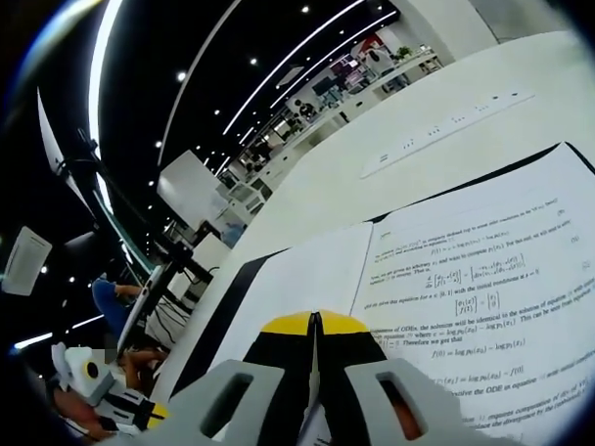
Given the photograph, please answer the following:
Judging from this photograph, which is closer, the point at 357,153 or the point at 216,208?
the point at 357,153

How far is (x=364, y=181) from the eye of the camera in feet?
0.91

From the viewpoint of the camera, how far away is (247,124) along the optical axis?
5.23 m

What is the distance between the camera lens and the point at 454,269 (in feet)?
0.28

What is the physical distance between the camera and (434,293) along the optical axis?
3.42 inches

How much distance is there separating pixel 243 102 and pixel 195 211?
2.98 m

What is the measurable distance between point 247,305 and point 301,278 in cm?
10.4

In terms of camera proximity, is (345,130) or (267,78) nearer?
(345,130)

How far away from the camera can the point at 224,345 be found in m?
0.22

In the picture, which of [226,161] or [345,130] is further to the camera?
[226,161]

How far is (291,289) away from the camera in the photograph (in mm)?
204

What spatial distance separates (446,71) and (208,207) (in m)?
4.54

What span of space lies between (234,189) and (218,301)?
309.5cm

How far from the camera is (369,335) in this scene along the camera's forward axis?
7.8cm

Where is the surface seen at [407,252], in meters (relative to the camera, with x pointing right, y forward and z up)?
(0.073, 0.123, -0.020)

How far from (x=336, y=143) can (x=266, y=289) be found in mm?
558

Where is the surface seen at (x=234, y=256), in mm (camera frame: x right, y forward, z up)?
(-167, 524, -88)

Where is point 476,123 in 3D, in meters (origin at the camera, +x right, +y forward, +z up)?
(0.213, 0.157, 0.122)

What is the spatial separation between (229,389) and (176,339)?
503mm

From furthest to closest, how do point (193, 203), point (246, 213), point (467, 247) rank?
point (193, 203)
point (246, 213)
point (467, 247)

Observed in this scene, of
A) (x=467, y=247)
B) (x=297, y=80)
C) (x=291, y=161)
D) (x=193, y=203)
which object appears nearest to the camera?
(x=467, y=247)

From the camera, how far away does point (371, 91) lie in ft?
5.40

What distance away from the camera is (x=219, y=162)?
5300 millimetres
